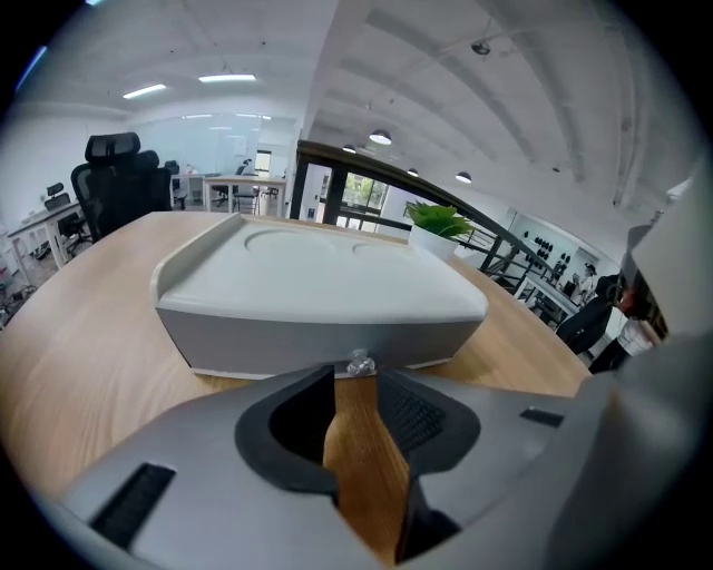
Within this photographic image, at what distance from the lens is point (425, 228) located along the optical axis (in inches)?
12.63

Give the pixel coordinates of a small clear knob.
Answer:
[359,364]

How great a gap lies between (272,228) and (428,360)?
21.1 cm

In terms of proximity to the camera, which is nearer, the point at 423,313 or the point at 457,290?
the point at 423,313

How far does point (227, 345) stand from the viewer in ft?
0.256

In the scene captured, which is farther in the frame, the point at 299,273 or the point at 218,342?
the point at 299,273

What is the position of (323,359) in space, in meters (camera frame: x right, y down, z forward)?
(-0.022, 0.051, 0.109)

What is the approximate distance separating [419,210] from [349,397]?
330 mm

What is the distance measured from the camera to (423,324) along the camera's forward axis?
0.110 m

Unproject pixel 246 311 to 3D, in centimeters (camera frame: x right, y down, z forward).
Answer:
(-5.3, 1.3, 7.3)

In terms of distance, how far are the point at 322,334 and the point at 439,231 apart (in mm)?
325

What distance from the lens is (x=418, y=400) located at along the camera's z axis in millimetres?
66

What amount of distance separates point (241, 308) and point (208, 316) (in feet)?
0.056

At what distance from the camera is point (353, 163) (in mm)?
575

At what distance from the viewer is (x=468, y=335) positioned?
14.2cm

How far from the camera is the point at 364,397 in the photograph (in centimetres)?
11.7

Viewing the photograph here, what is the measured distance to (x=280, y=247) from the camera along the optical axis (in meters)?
0.136

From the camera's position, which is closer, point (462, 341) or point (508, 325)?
point (462, 341)
